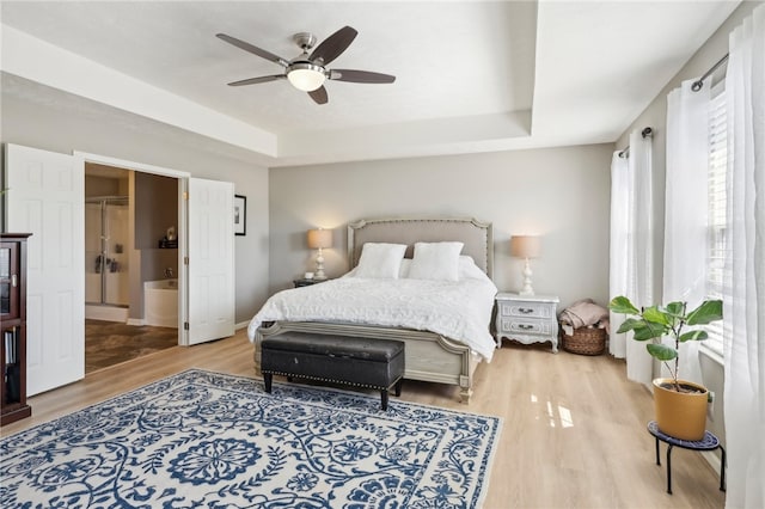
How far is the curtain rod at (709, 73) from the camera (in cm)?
227.7
